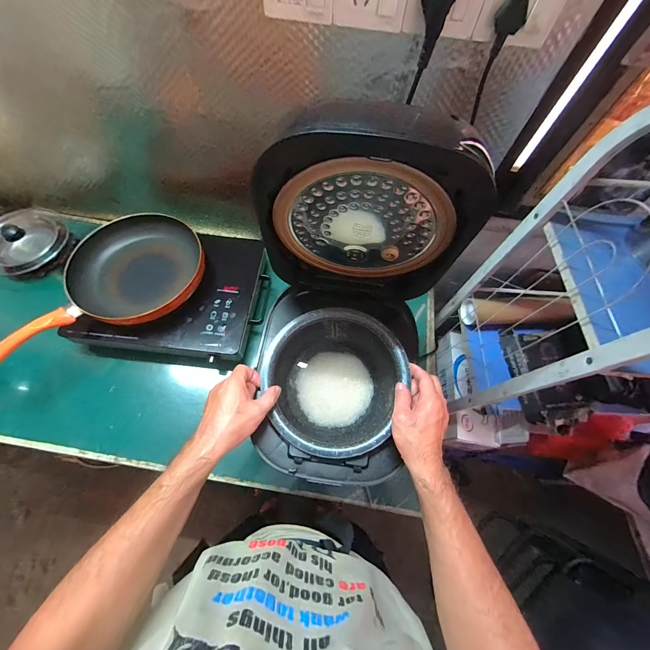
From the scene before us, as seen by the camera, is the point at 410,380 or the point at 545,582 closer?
the point at 410,380

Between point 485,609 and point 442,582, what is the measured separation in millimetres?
45

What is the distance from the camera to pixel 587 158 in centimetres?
41.6

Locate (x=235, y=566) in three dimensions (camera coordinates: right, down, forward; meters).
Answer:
(-0.097, 0.262, 0.316)

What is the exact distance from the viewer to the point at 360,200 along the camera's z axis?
1.118 feet

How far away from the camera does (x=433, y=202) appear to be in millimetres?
322

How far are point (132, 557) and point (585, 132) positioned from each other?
2.866 ft

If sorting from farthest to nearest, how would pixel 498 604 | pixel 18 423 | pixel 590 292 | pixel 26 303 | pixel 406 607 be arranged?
pixel 26 303, pixel 18 423, pixel 590 292, pixel 406 607, pixel 498 604

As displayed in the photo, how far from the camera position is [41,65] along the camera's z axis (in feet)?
2.456

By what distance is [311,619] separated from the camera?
0.269 meters

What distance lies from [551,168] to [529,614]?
150.9 centimetres

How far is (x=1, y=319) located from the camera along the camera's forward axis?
99.5 cm

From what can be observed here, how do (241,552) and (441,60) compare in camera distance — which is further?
(441,60)

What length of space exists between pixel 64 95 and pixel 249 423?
3.608ft

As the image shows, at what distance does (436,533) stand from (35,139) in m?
1.381

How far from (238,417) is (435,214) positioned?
0.353m

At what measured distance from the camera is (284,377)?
530mm

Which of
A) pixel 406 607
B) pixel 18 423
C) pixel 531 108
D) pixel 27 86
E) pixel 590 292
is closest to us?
pixel 406 607

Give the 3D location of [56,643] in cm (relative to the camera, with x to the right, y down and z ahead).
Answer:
(-24.0, 28.4, 26.0)

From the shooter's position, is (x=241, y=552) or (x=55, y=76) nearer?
(x=241, y=552)

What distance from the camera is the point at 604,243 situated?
394 millimetres

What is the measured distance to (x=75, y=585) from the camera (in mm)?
283

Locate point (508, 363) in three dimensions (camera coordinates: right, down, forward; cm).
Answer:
(46.2, 9.6, 73.1)
